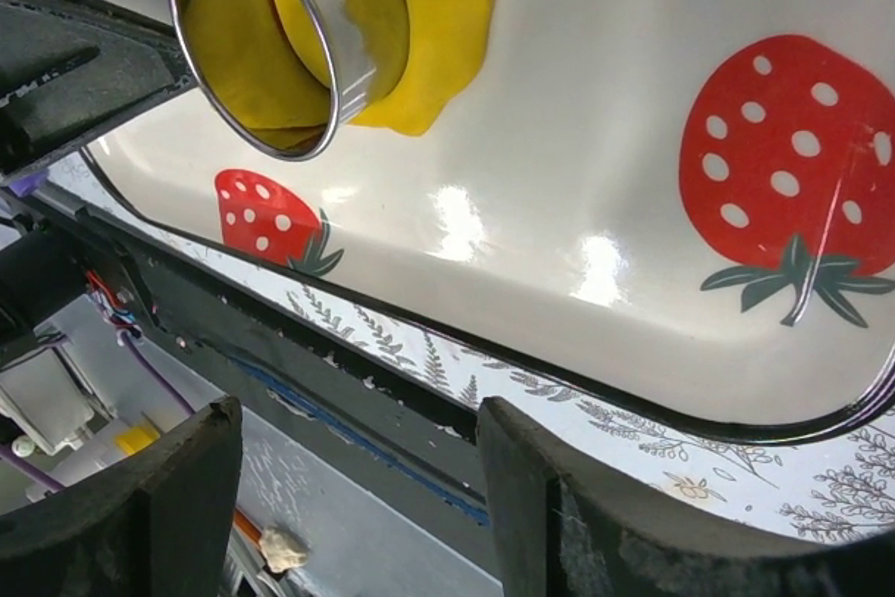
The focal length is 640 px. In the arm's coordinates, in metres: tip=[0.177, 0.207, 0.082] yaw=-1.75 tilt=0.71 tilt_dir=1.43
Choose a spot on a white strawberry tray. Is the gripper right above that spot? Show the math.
White strawberry tray: pixel (670, 213)
Where the gripper would land: (530, 232)
Gap right in the picture ≈ 0.032 m
Gap up in the picture ≈ 0.025 m
Picture right, in the arm's axes = (cos(yaw), sin(yaw)) = (cos(-1.75), sin(-1.75)) = (-0.178, -0.984)
Picture up, in the arm's axes = (-sin(yaw), cos(yaw)) = (0.984, -0.178)
Move = gap right * picture right + gap up * picture up = 0.032 * (-0.178, -0.984) + 0.025 * (0.984, -0.178) = (0.019, -0.036) m
Goal = tip + move = (0.177, 0.207) + (0.019, -0.036) = (0.196, 0.171) m
Distance to move = sqrt(0.019^2 + (-0.036)^2) = 0.041 m
Lined up (within 0.02 m)? 0.041 >= 0.02, so no
